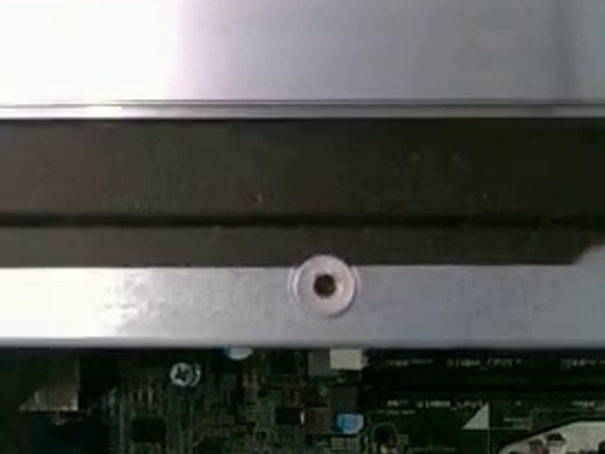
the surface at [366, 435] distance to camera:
22.1 cm.
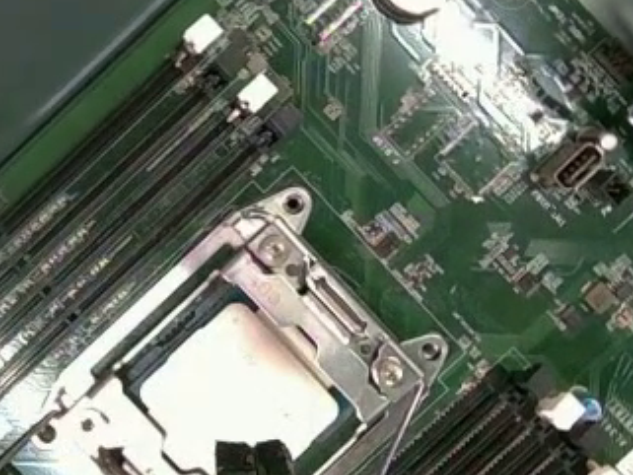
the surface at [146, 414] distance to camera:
21.2 cm.
